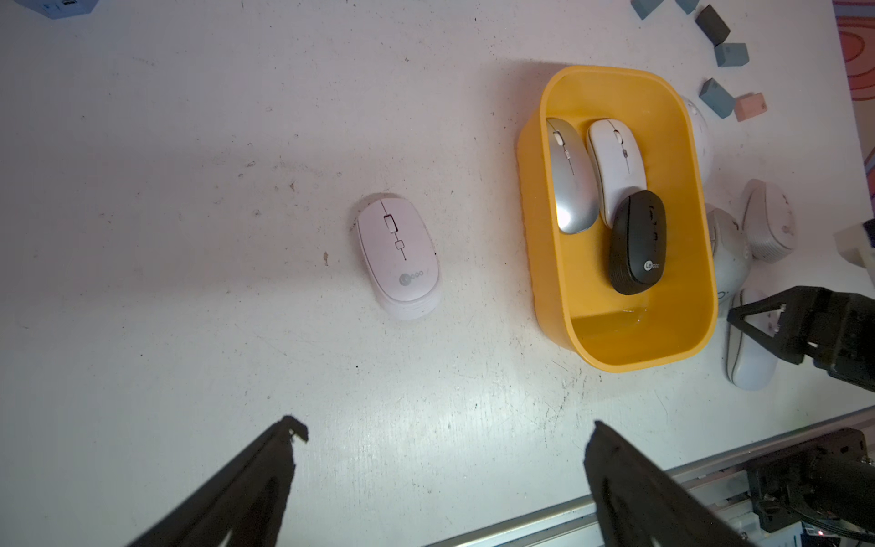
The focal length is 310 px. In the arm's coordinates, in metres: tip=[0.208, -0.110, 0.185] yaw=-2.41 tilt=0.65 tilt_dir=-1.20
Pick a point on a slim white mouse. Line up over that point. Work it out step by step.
Slim white mouse: pixel (615, 165)
Where the gripper would land: (386, 359)
Error right in the image: about 0.222 m
Error up in the image: about 0.172 m
Image right, in the arm's axes = (cos(yaw), sin(yaw)) = (cos(-2.41), sin(-2.41)) = (-0.744, -0.668)
Image up, in the arm's axes = (-sin(yaw), cos(yaw)) = (0.668, -0.744)
Move = error right * image right + error up * image up = 0.222 * (-0.744, -0.668) + 0.172 * (0.668, -0.744) = (-0.050, -0.276) m
Target = tip + move = (0.208, -0.110) + (-0.050, -0.276) = (0.158, -0.386) m
Length of the move = sqrt((-0.050)^2 + (-0.276)^2) = 0.280 m
Lined up already (within 0.02 m)? 0.280 >= 0.02, so no
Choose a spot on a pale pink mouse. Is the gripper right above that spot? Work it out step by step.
Pale pink mouse: pixel (398, 256)
Where the gripper would land: (386, 359)
Error right in the image: about 0.006 m
Error up in the image: about 0.079 m
Image right, in the arm's axes = (cos(yaw), sin(yaw)) = (cos(-2.41), sin(-2.41)) = (-0.744, -0.668)
Image up, in the arm's axes = (-sin(yaw), cos(yaw)) = (0.668, -0.744)
Move = error right * image right + error up * image up = 0.006 * (-0.744, -0.668) + 0.079 * (0.668, -0.744) = (0.048, -0.063) m
Target = tip + move = (0.208, -0.110) + (0.048, -0.063) = (0.256, -0.173) m
Length of the move = sqrt(0.048^2 + (-0.063)^2) = 0.079 m
Lined up (within 0.02 m)? 0.079 >= 0.02, so no
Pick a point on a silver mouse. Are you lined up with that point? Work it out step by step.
Silver mouse: pixel (571, 180)
Where the gripper would land: (386, 359)
Error right in the image: about 0.168 m
Error up in the image: about 0.151 m
Image right, in the arm's axes = (cos(yaw), sin(yaw)) = (cos(-2.41), sin(-2.41)) = (-0.744, -0.668)
Image up, in the arm's axes = (-sin(yaw), cos(yaw)) = (0.668, -0.744)
Move = error right * image right + error up * image up = 0.168 * (-0.744, -0.668) + 0.151 * (0.668, -0.744) = (-0.024, -0.225) m
Target = tip + move = (0.208, -0.110) + (-0.024, -0.225) = (0.184, -0.335) m
Length of the move = sqrt((-0.024)^2 + (-0.225)^2) = 0.226 m
Lined up (within 0.02 m)? 0.226 >= 0.02, so no
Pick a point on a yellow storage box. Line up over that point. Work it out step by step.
Yellow storage box: pixel (635, 336)
Where the gripper would land: (386, 359)
Error right in the image: about 0.242 m
Error up in the image: about 0.014 m
Image right, in the arm's axes = (cos(yaw), sin(yaw)) = (cos(-2.41), sin(-2.41)) = (-0.744, -0.668)
Image up, in the arm's axes = (-sin(yaw), cos(yaw)) = (0.668, -0.744)
Move = error right * image right + error up * image up = 0.242 * (-0.744, -0.668) + 0.014 * (0.668, -0.744) = (-0.171, -0.172) m
Target = tip + move = (0.208, -0.110) + (-0.171, -0.172) = (0.037, -0.282) m
Length of the move = sqrt((-0.171)^2 + (-0.172)^2) = 0.243 m
Lined up already (within 0.02 m)? 0.243 >= 0.02, so no
